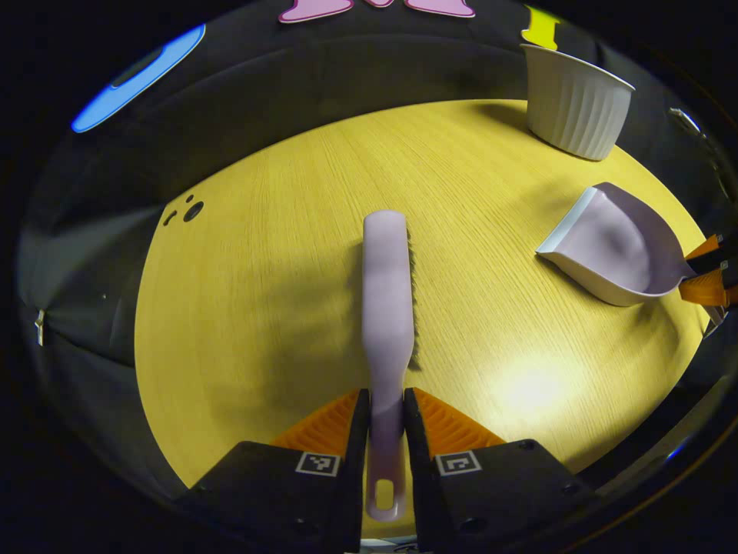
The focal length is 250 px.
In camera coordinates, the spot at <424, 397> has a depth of 11.8 centimeters.
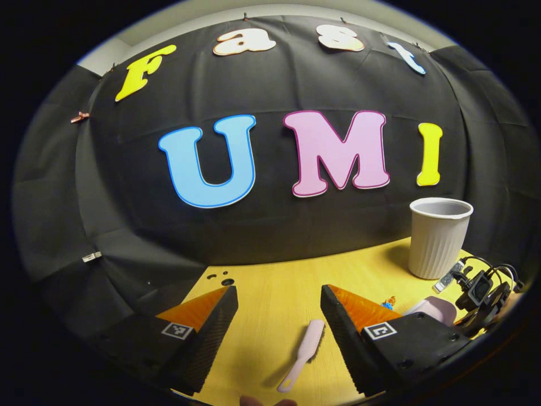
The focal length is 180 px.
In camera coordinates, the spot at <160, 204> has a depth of 55.4 centimeters.
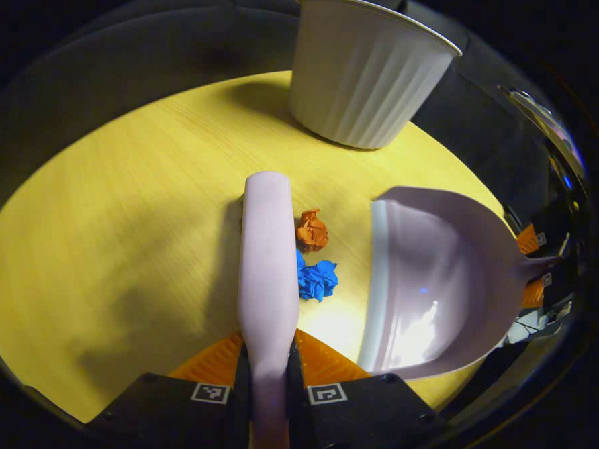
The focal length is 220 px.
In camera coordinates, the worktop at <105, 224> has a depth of 14.4 centimeters.
